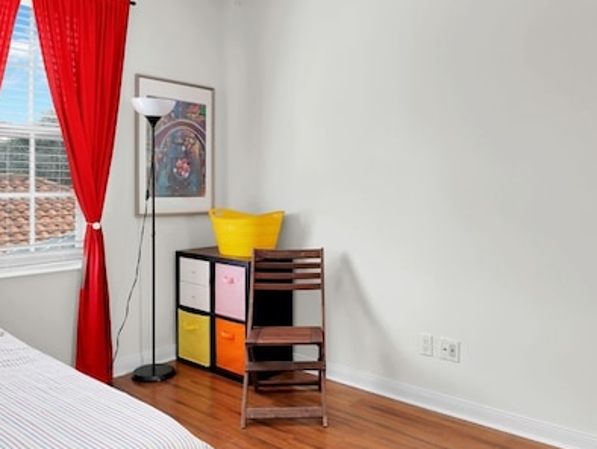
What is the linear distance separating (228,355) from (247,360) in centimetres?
56

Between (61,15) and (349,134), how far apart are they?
1.79 meters

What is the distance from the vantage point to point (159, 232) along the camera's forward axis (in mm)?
3790

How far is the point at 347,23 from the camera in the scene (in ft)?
11.2

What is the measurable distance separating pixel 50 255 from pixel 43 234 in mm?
131

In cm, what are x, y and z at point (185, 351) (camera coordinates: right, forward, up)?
(-78, 386, -87)

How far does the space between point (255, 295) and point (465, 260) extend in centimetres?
127

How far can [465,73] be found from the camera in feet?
9.61

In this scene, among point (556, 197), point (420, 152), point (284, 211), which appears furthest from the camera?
point (284, 211)

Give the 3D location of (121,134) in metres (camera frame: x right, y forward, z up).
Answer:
(-1.12, 3.55, 0.57)

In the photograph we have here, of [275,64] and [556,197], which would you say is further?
[275,64]

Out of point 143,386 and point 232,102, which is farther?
point 232,102

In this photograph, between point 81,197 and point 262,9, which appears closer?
point 81,197

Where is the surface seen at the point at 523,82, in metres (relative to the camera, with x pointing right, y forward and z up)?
(1.11, 2.74, 0.70)

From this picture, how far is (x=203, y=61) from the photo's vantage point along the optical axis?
4016 mm

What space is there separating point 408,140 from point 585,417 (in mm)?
1657

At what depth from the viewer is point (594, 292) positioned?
256 cm

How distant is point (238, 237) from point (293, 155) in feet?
2.21

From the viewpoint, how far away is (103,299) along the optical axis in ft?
10.9

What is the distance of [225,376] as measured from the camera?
3593mm

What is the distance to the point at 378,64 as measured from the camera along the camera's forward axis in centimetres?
328

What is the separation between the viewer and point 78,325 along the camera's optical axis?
3.31 m

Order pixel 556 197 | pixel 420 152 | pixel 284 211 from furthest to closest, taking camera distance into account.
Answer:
pixel 284 211, pixel 420 152, pixel 556 197
